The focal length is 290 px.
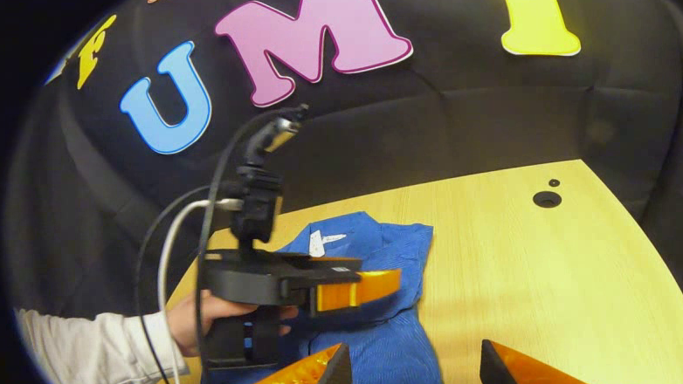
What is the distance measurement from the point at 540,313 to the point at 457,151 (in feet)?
1.366

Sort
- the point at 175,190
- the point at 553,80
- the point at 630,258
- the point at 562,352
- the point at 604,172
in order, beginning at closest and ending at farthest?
the point at 562,352, the point at 630,258, the point at 553,80, the point at 604,172, the point at 175,190

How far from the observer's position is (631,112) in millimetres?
348

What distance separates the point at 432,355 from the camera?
9.76 inches

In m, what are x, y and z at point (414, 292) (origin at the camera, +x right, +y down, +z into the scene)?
(0.093, 0.151, 0.339)

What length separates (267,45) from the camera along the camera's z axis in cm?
48.3

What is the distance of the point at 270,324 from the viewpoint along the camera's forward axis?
0.748ft

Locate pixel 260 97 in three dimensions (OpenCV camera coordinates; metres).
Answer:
(-0.184, -0.235, 0.565)

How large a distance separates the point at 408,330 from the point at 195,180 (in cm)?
72.1

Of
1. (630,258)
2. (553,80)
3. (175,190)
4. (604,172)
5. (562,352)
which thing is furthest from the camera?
(175,190)

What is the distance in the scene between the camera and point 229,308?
0.208 m

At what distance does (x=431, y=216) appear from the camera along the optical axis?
0.514m

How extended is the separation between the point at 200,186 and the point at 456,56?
2.393 ft

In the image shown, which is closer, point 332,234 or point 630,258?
point 630,258

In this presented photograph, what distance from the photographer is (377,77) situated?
491mm

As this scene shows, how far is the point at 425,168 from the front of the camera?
60.6 centimetres

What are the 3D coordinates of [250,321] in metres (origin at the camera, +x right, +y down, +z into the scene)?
(-0.091, 0.127, 0.224)

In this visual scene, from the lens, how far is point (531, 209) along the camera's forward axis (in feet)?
1.384

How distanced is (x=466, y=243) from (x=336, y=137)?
0.365 meters

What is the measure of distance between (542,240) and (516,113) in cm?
29.9

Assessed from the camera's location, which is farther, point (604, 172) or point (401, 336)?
point (604, 172)

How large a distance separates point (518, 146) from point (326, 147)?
42.1 cm
